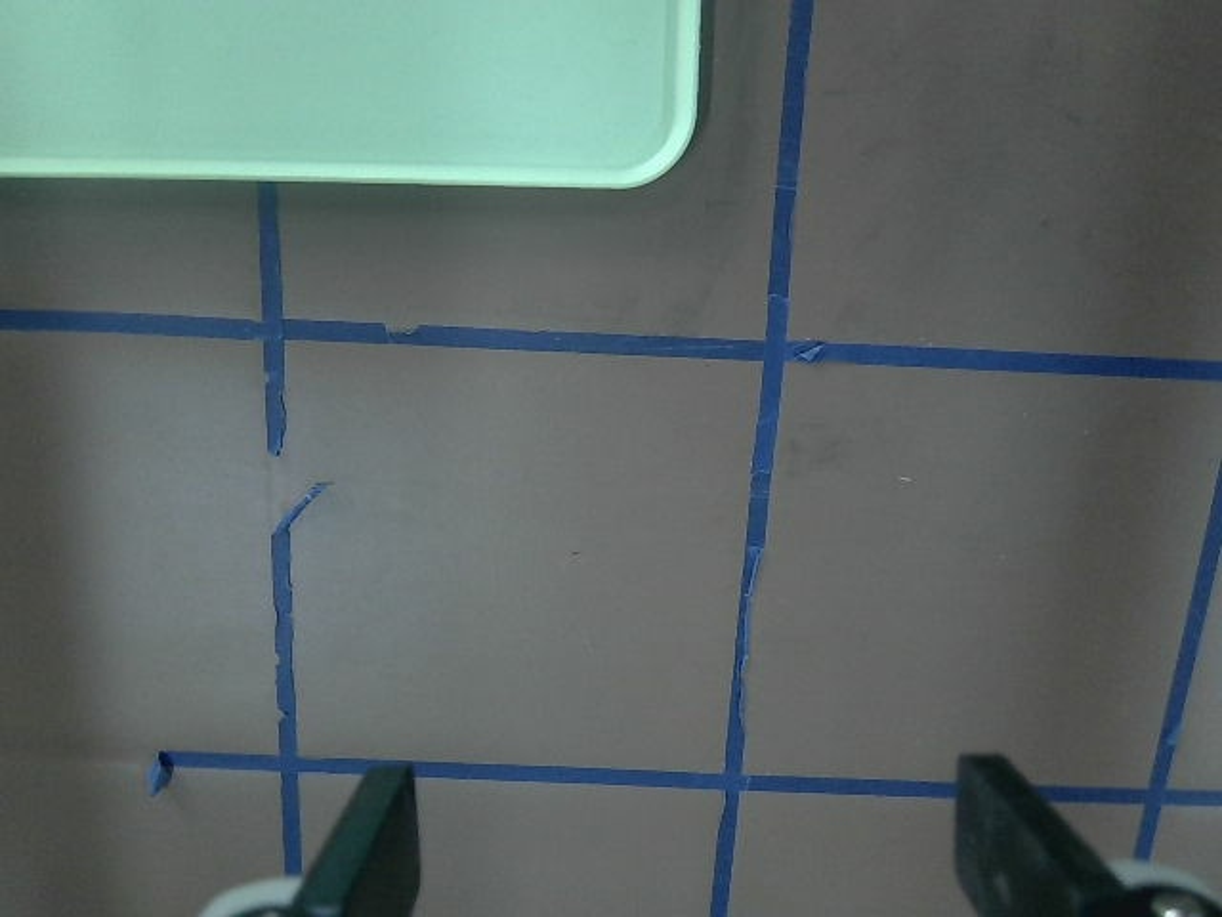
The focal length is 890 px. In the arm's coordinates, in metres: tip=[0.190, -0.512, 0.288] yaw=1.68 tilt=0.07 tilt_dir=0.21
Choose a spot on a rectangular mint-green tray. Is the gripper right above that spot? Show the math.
Rectangular mint-green tray: pixel (294, 90)
Going straight down, the gripper lands at: (638, 477)
Gap right in the image ≈ -0.150 m
Gap up in the image ≈ 0.183 m
Image right, in the arm's axes = (cos(yaw), sin(yaw)) = (cos(1.68), sin(1.68)) = (-0.109, 0.994)
Image up, in the arm's axes = (-sin(yaw), cos(yaw)) = (-0.994, -0.109)
Move = gap right × image right + gap up × image up = -0.150 × (-0.109, 0.994) + 0.183 × (-0.994, -0.109) = (-0.166, -0.169) m
Target = tip + move = (0.190, -0.512) + (-0.166, -0.169) = (0.024, -0.681) m
Distance to move = √((-0.166)² + (-0.169)²) = 0.237 m
Lined up (within 0.02 m)? 0.237 ≥ 0.02, so no
